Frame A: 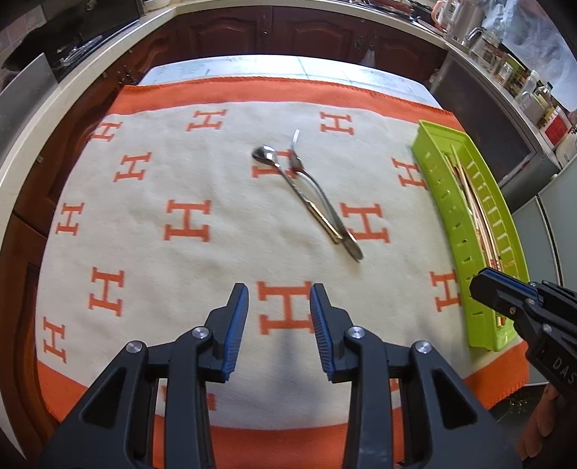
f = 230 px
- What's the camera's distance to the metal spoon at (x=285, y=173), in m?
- 0.225 meters
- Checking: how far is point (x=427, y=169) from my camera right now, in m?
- 0.244 meters
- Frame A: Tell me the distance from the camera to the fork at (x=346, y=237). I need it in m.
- 0.196 meters
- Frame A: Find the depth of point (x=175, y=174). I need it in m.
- 0.212 meters
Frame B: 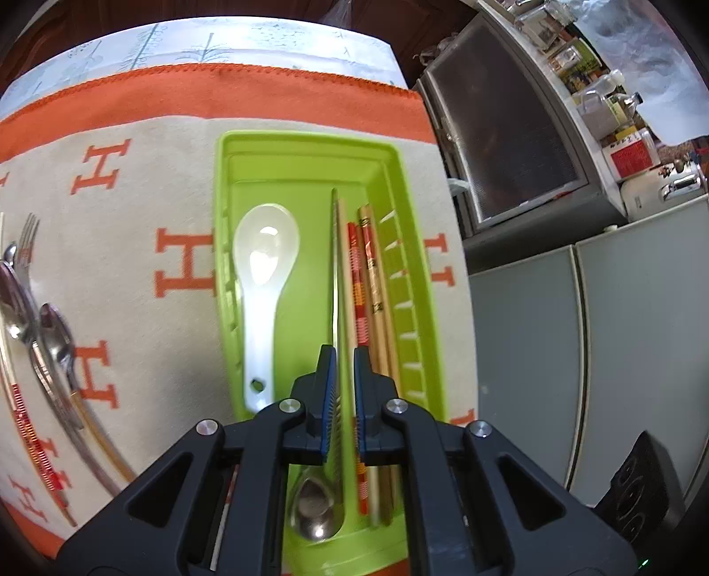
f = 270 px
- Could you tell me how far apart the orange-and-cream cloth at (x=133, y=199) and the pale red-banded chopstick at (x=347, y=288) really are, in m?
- 0.157 meters
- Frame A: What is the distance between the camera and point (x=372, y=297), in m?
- 0.182 meters
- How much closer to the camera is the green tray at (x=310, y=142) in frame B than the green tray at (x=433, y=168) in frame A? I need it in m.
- 0.083 meters
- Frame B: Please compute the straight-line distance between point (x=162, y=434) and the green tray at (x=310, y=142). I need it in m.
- 0.199 meters
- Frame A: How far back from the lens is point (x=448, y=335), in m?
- 0.170 meters
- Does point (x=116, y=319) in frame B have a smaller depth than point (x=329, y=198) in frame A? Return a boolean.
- True
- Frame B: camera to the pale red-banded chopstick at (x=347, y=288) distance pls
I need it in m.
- 0.173 meters
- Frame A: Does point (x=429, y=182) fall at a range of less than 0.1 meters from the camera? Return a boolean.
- False
